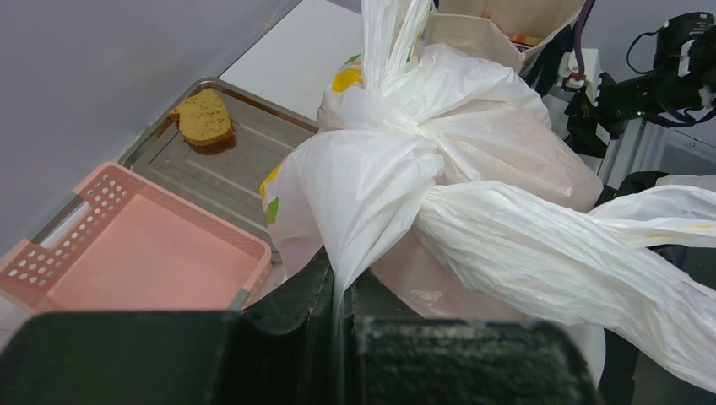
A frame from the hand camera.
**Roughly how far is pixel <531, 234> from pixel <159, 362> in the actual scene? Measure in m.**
0.108 m

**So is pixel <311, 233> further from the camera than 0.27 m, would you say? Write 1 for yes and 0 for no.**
0

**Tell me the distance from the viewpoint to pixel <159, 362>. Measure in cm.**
3.1 cm

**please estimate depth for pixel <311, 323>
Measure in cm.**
7.0 cm

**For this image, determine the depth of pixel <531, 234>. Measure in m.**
0.112 m

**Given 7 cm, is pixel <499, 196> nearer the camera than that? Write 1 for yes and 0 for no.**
0

